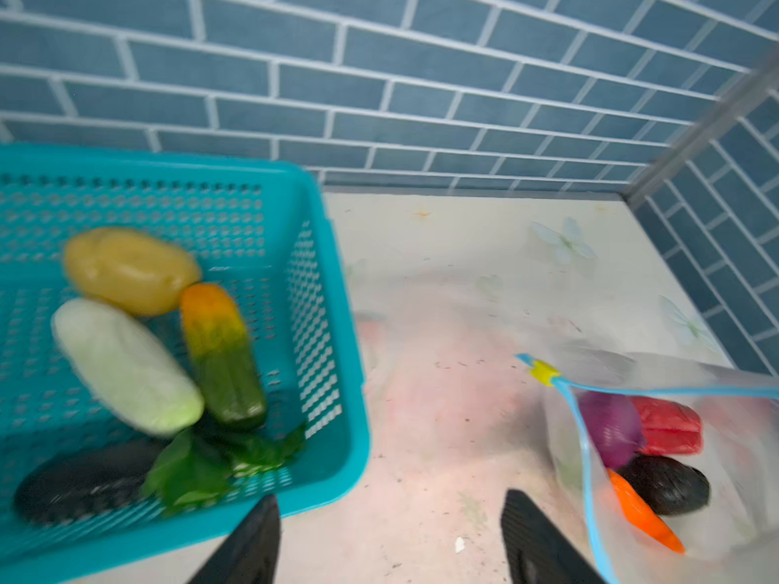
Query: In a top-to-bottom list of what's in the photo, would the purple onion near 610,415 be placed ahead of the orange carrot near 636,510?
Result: Yes
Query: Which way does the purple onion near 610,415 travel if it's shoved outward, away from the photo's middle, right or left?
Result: Right
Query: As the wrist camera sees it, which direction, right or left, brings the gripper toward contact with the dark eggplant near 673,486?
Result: Right
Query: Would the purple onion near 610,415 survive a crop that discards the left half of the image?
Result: Yes
